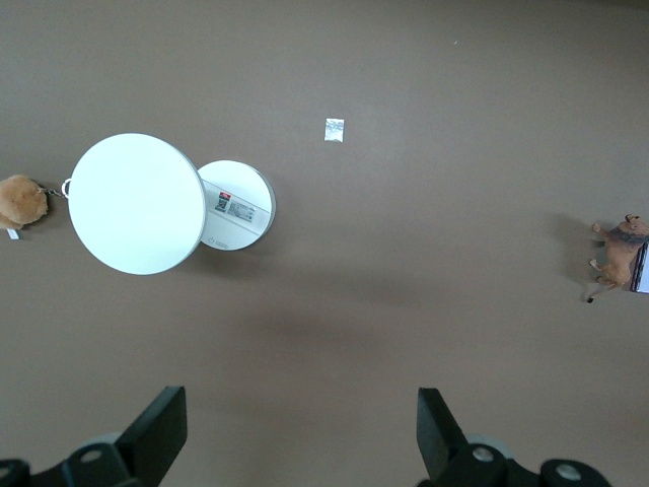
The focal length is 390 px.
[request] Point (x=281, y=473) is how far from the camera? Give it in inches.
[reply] Maybe 23.5 inches.
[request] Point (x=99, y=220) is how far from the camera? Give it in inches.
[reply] Maybe 12.8 inches.
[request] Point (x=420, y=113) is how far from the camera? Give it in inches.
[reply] Maybe 20.7 inches.
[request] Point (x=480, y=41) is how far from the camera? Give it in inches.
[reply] Maybe 20.2 inches.
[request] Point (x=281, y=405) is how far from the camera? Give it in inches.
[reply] Maybe 22.9 inches.
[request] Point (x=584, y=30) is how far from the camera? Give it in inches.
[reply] Maybe 20.0 inches.
